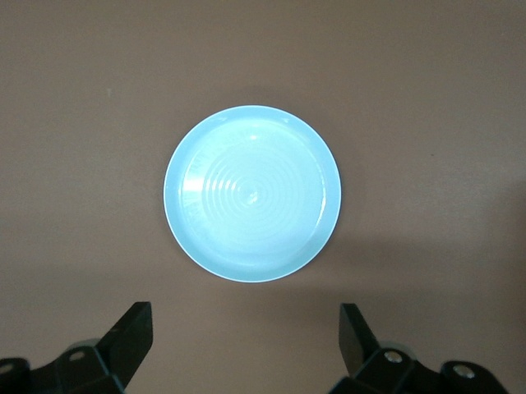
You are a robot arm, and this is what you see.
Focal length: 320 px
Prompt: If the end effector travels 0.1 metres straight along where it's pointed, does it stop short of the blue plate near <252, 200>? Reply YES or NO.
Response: YES

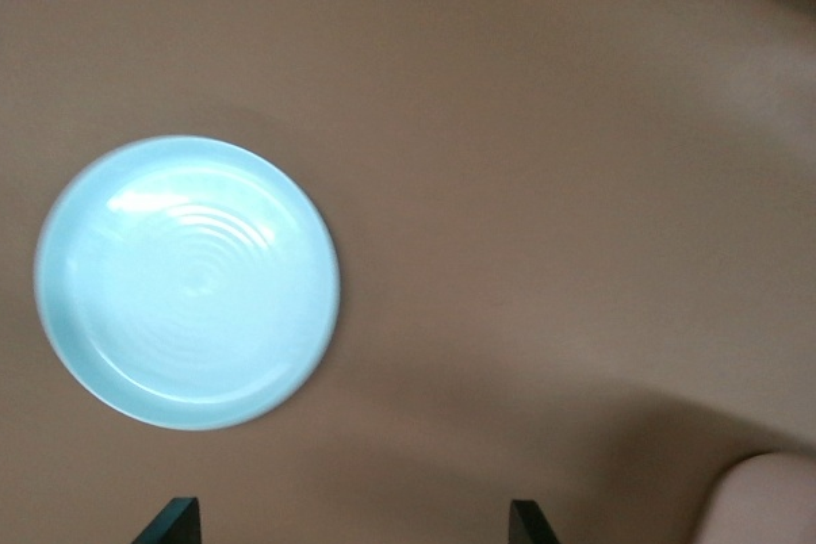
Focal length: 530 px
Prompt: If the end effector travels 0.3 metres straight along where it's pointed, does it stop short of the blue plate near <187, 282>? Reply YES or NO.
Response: NO

